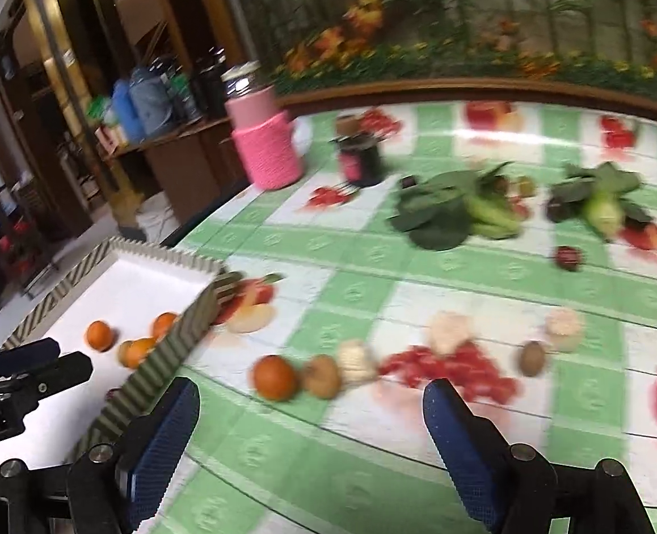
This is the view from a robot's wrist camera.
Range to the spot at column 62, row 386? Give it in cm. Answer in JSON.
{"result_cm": 14.2}

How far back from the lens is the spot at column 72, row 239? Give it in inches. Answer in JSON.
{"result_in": 116.9}

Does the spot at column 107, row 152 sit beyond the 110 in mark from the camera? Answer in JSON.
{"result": false}

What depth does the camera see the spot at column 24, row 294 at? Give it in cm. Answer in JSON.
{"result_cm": 229.9}

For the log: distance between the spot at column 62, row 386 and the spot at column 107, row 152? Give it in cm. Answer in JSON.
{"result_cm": 201.5}

